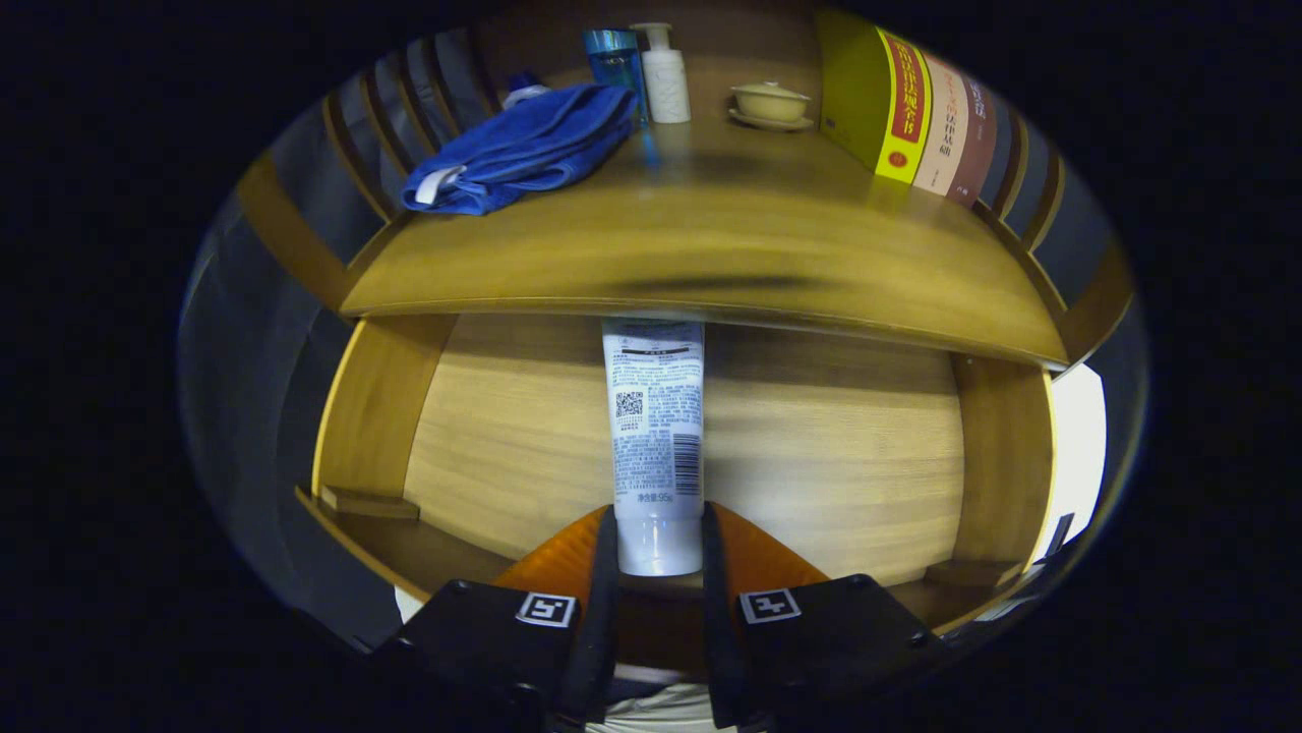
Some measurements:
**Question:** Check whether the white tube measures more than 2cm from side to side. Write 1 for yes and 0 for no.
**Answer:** 1

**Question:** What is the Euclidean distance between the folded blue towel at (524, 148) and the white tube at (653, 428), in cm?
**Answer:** 21.8cm.

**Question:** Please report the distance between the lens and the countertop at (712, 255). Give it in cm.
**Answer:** 14.4cm.

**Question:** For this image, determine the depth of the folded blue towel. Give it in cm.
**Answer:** 15.3cm.

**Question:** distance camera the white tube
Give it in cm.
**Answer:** 13.5cm.

